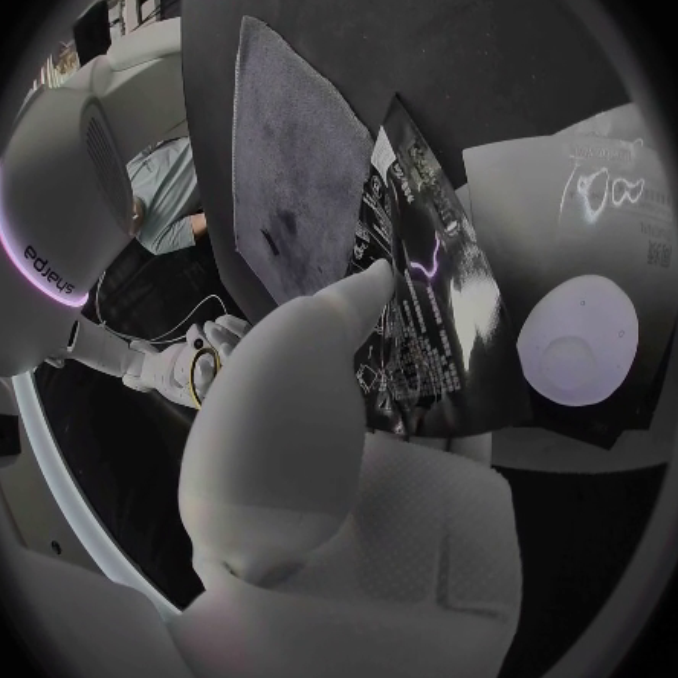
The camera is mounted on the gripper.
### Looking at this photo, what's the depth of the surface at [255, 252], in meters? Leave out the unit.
0.317

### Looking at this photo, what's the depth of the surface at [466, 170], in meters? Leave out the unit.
0.082

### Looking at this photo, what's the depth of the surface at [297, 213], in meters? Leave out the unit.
0.191

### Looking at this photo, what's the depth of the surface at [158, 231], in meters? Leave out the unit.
0.659

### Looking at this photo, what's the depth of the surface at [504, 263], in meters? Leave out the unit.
0.093

